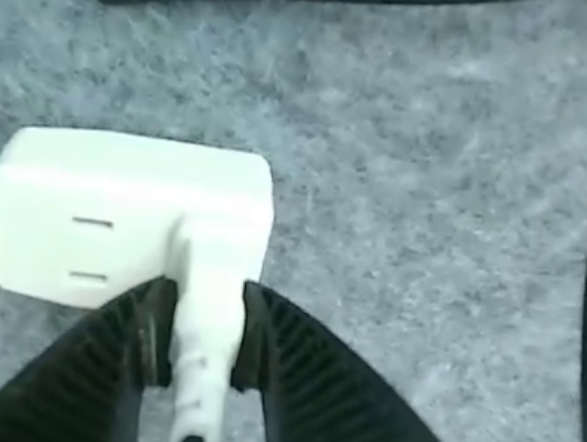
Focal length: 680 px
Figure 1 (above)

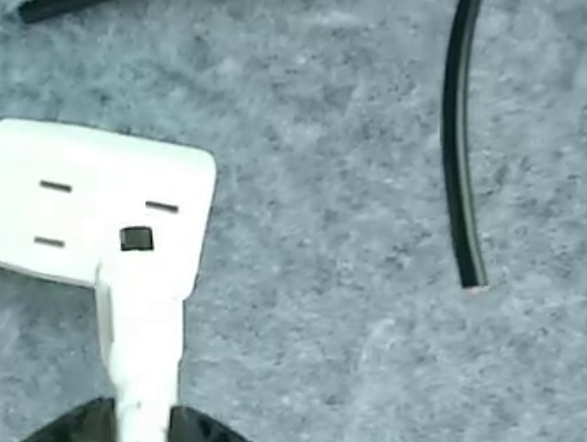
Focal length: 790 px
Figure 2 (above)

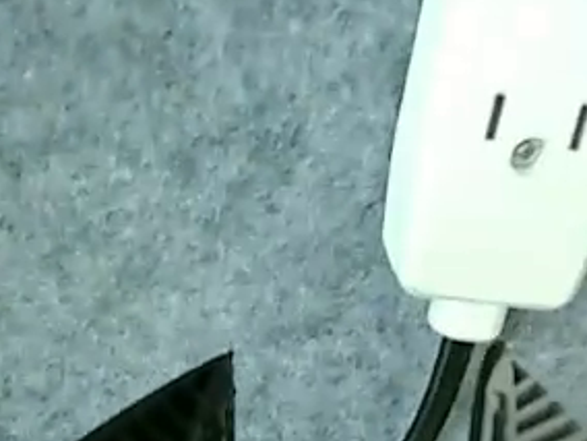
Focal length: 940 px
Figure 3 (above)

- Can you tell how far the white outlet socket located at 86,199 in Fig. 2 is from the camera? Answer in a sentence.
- The camera sees the white outlet socket located at 86,199 in Fig. 2 at a depth of 16.2 centimetres.
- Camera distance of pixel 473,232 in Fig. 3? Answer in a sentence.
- The range from the camera to pixel 473,232 in Fig. 3 is 14.3 centimetres.
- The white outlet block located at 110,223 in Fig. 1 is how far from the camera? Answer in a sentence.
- The photo places the white outlet block located at 110,223 in Fig. 1 at a depth of 12.7 centimetres.
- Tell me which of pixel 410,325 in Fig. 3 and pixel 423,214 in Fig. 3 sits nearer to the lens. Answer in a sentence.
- Between pixel 410,325 in Fig. 3 and pixel 423,214 in Fig. 3, the one more in the foreground is pixel 423,214 in Fig. 3.
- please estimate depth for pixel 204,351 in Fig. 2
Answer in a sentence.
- Pixel 204,351 in Fig. 2 appears at a camera distance of 20.8 centimetres.
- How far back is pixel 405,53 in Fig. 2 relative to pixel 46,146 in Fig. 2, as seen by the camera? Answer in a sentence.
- With pixel 46,146 in Fig. 2 set to zero depth, pixel 405,53 in Fig. 2 sits at 2.7 centimetres.
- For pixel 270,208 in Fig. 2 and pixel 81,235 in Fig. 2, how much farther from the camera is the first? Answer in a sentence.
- Along the optical axis, pixel 270,208 in Fig. 2 lies beyond pixel 81,235 in Fig. 2 by 3.2 centimetres.
